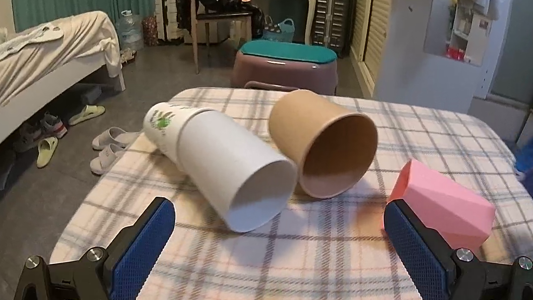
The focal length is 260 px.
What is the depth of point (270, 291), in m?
0.160
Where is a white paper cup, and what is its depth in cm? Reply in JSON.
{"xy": [226, 159], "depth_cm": 18.8}
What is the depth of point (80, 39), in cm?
107.8
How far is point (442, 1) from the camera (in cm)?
102.2
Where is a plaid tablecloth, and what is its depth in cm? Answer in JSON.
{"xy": [313, 280], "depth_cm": 16.9}
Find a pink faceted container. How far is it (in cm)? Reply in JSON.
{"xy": [446, 201], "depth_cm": 16.4}
